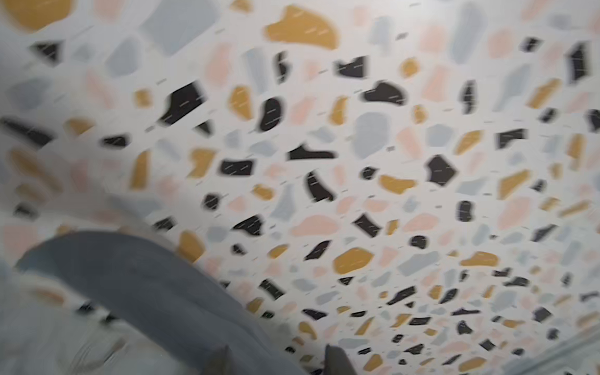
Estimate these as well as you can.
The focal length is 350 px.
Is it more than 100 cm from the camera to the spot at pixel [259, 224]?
nope
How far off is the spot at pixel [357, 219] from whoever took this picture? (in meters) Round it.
0.52 m
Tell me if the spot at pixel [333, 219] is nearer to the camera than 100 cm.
yep
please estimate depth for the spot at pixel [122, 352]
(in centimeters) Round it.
52 cm
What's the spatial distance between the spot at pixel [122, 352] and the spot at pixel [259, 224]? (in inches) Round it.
11 in
